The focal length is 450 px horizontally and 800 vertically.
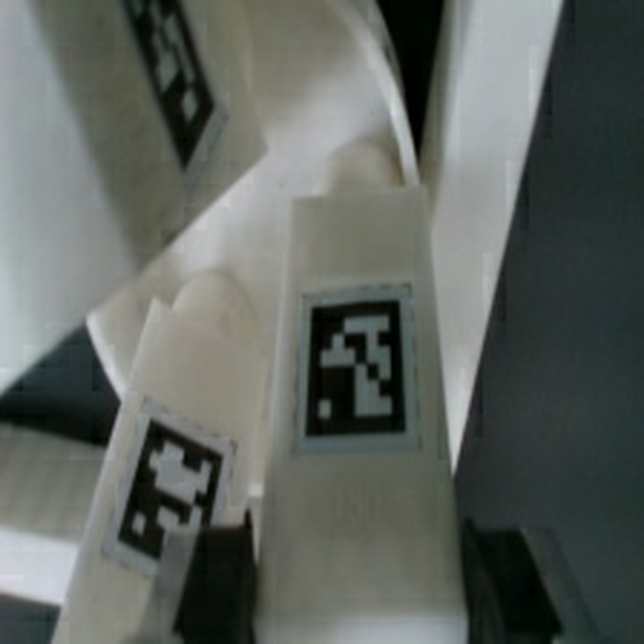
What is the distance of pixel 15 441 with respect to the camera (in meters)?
0.189

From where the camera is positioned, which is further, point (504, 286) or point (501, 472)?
point (501, 472)

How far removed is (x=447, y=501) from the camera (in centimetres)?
7.3

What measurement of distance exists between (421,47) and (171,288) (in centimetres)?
9.4

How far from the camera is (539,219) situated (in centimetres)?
15.4

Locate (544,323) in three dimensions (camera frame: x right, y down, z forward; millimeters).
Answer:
(79, 1, 166)

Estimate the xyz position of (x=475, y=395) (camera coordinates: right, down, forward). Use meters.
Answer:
(0.058, 0.017, 0.177)

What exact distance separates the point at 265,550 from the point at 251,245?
8.8 centimetres

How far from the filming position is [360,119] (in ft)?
0.446

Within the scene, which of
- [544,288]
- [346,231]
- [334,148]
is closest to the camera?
[346,231]

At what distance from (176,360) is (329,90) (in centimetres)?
6.3

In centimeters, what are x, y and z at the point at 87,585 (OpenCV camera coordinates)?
(-5.6, 3.5, 10.6)

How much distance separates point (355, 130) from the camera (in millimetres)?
137

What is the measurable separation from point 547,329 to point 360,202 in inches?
4.06

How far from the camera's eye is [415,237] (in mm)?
107

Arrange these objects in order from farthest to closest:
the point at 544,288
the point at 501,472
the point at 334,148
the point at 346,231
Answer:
the point at 501,472
the point at 544,288
the point at 334,148
the point at 346,231

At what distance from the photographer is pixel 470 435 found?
0.599ft

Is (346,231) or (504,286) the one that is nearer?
(346,231)

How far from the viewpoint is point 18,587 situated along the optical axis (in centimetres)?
17.4

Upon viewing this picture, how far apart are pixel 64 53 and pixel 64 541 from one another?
0.146 metres

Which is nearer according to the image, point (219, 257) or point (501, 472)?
point (219, 257)

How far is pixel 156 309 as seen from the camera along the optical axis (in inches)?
5.29

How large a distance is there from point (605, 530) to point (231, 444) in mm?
164
